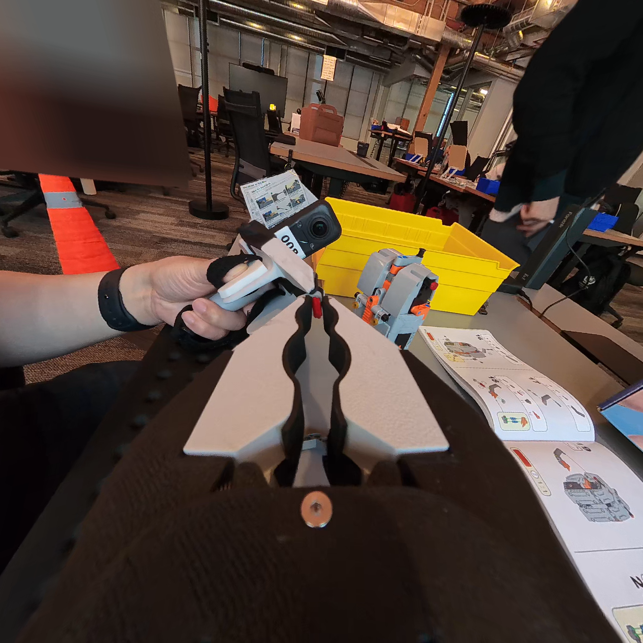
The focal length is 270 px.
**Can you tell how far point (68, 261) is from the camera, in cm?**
Approximately 118.2 cm.

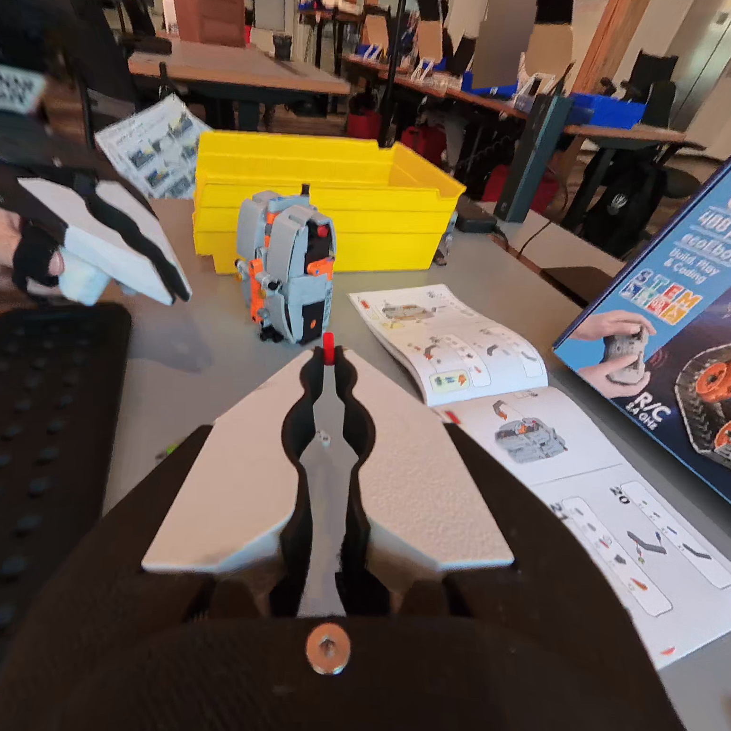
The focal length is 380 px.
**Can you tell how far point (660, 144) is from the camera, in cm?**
Approximately 218.7 cm.

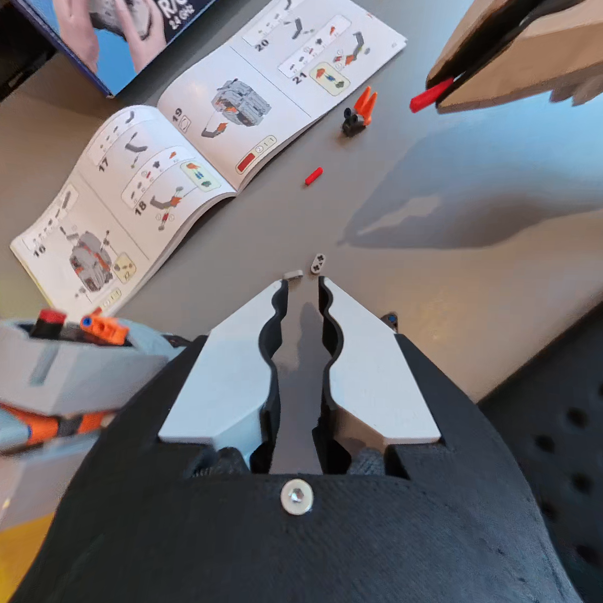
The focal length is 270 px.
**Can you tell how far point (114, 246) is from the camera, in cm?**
Approximately 23.0 cm.

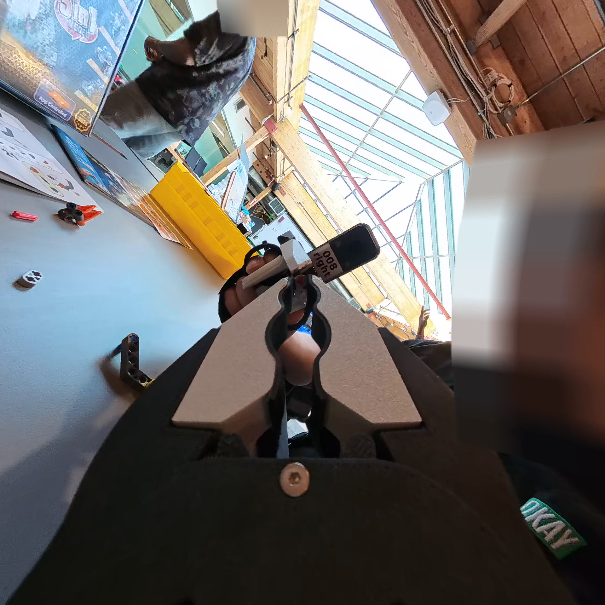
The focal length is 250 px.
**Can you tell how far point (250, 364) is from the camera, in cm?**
Approximately 8.0 cm.

